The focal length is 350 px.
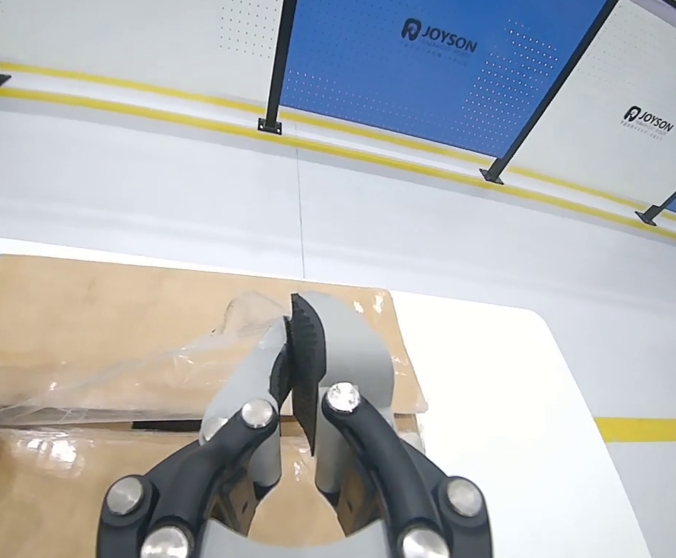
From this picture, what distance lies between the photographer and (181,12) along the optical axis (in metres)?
1.636

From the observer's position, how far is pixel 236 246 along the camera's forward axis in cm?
132.2

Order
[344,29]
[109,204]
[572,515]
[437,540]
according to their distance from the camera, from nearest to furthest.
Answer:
[437,540] → [572,515] → [109,204] → [344,29]

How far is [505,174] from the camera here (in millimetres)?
2408

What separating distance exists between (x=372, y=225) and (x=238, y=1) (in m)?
1.222

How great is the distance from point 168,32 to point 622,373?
253.8 cm

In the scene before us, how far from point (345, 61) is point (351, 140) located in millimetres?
408

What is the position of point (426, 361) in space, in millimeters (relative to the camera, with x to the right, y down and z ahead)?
(117, 122, 489)

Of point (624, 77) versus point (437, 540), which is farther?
point (624, 77)

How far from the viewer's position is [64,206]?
122.4 centimetres

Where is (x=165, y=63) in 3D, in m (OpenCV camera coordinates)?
(-0.892, -1.092, 1.786)

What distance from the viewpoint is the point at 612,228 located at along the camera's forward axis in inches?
94.74

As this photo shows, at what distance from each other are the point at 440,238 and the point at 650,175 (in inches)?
74.79

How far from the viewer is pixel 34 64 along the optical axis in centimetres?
169.8

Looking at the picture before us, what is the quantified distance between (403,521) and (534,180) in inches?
110.41

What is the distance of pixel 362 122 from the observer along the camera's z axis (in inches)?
83.53

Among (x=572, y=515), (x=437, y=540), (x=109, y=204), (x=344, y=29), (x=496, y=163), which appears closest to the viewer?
(x=437, y=540)

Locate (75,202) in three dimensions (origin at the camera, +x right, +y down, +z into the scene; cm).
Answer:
(-98.2, -27.4, 124.8)

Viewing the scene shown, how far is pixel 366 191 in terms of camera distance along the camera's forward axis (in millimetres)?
1836

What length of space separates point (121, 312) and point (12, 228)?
4.280 ft

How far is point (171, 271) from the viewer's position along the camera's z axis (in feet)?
0.886

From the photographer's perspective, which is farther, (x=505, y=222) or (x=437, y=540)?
(x=505, y=222)
